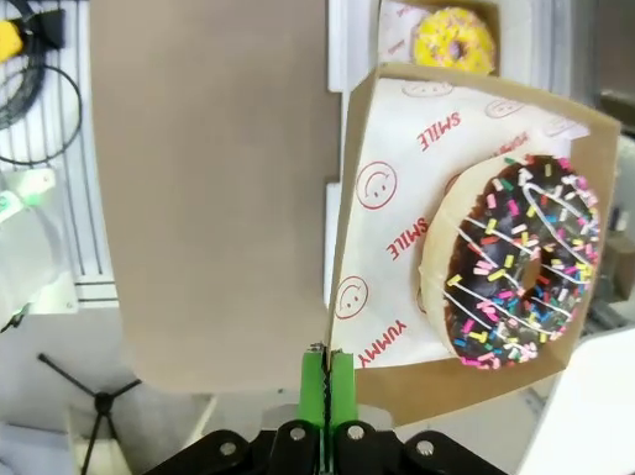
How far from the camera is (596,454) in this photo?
89.6cm

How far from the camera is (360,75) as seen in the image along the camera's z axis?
17.95 inches

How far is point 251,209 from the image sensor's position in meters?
0.50

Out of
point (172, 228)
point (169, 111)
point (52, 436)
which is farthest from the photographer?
point (52, 436)

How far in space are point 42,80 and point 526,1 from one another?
0.64m

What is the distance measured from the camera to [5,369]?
146.9 centimetres

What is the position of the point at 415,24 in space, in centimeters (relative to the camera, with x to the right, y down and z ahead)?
(10.7, -23.1, 44.1)

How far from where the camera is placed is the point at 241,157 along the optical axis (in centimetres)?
47.8

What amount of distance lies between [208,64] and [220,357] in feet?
1.19

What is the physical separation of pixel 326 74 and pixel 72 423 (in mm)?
1798

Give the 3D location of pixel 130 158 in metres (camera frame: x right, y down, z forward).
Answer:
(-0.203, -0.087, 0.455)

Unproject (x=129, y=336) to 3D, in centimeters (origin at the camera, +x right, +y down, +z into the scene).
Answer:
(-24.0, 12.5, 52.9)

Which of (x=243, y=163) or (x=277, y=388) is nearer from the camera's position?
(x=243, y=163)

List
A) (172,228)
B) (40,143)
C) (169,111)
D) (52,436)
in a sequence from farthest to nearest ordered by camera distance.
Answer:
(52,436), (40,143), (172,228), (169,111)

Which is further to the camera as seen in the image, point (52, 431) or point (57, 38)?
point (52, 431)

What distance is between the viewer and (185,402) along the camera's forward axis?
65.35 inches

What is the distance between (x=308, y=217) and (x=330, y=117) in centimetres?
11.7

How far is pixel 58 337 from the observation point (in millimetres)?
1465

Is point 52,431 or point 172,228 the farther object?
point 52,431

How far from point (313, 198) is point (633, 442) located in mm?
1158

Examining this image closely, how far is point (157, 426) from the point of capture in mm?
1682

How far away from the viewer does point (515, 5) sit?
44.8 centimetres

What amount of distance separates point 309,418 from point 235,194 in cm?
40.5
